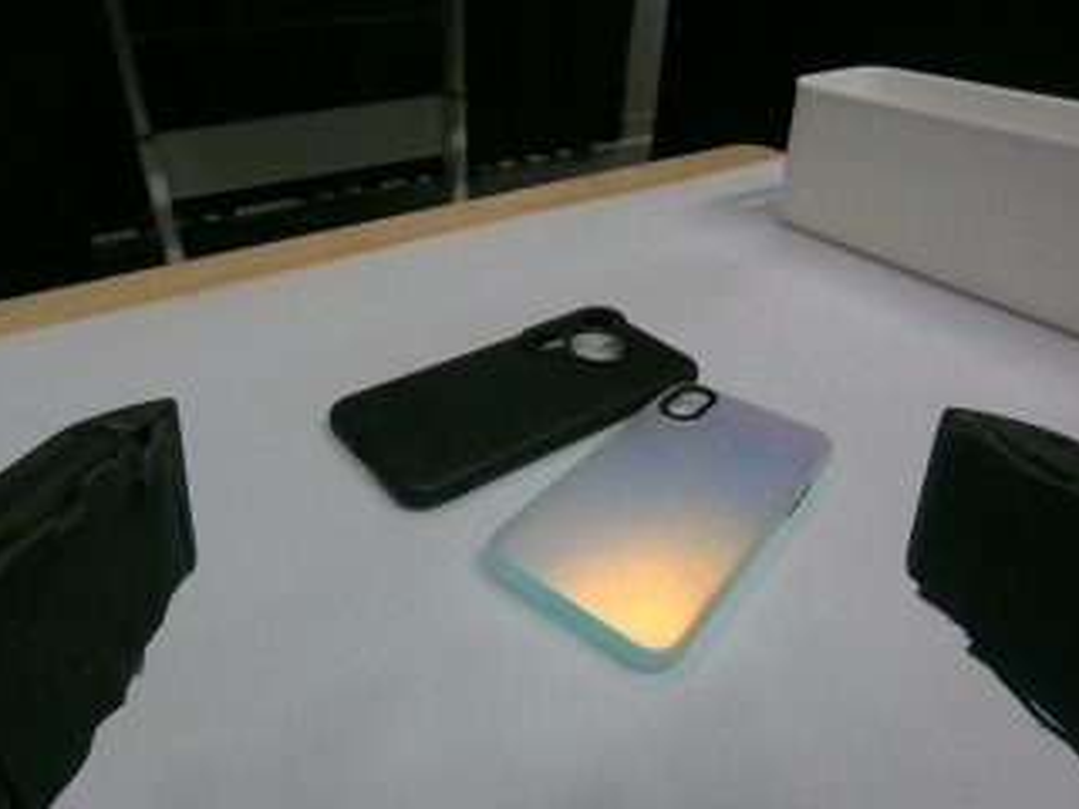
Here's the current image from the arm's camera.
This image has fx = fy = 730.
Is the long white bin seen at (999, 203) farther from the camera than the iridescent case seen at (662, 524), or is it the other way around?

The long white bin

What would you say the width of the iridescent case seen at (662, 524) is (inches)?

2.9in

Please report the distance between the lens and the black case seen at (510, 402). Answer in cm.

31.8cm

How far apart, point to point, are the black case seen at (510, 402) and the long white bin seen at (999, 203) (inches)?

11.8in

